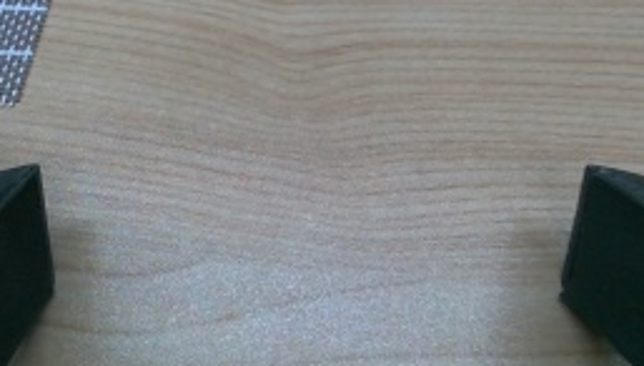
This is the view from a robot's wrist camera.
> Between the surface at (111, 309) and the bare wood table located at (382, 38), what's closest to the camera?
That would be the surface at (111, 309).
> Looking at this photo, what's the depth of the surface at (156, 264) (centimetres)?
That's 10 cm.
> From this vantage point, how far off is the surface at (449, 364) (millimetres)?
Estimated at 96 mm.
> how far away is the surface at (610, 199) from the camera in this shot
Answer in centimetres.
Estimated at 8 cm.
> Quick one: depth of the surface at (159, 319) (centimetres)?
Estimated at 9 cm.
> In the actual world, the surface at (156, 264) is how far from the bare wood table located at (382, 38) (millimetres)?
About 69 mm, straight-line.
